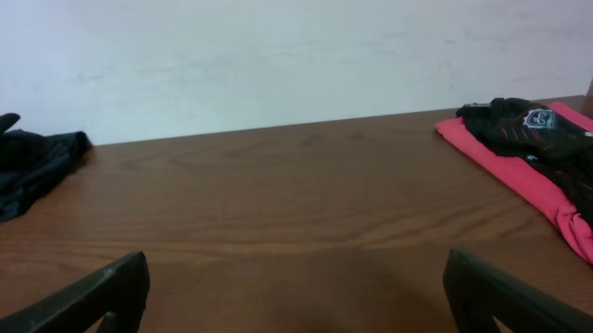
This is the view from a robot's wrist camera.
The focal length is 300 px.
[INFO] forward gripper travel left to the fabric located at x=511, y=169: 27 centimeters
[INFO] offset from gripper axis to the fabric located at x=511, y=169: Right by 27 centimeters, down by 9 centimeters
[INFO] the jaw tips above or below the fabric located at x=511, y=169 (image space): Below
